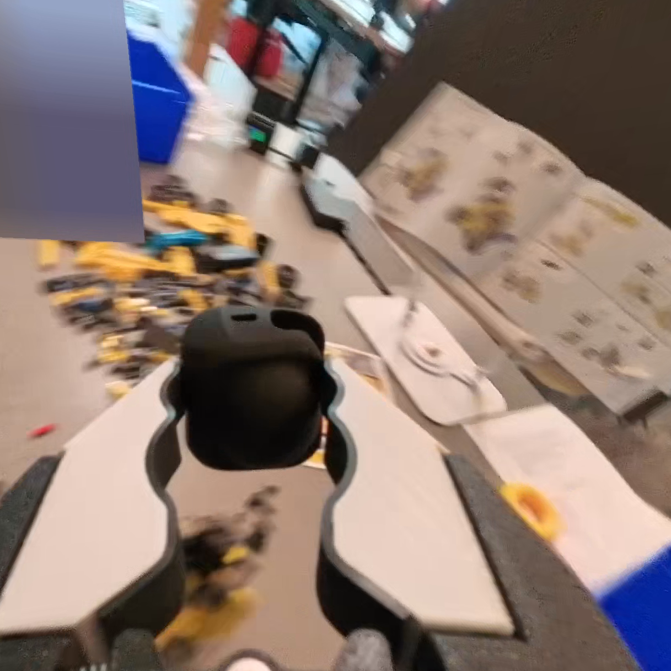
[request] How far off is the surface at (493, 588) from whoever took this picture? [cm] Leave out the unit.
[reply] 6.7
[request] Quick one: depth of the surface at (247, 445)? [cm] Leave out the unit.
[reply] 12.3
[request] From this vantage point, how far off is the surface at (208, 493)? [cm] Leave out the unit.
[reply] 33.8
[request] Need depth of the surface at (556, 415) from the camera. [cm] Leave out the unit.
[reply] 69.2
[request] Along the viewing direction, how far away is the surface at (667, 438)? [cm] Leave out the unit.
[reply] 269.2
